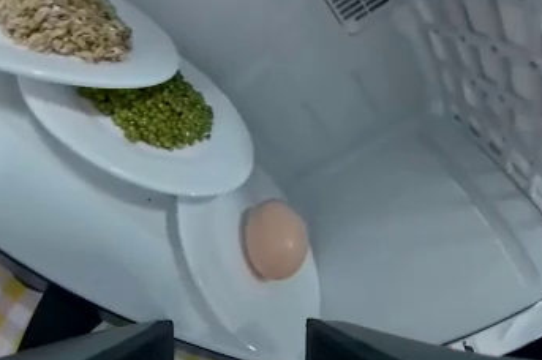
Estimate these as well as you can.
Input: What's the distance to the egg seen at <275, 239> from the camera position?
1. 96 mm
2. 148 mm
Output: 2
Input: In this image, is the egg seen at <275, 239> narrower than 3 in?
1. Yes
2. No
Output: 1
